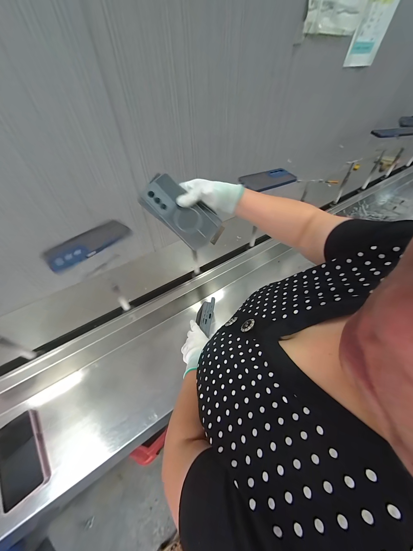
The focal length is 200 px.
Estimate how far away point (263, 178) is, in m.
0.585
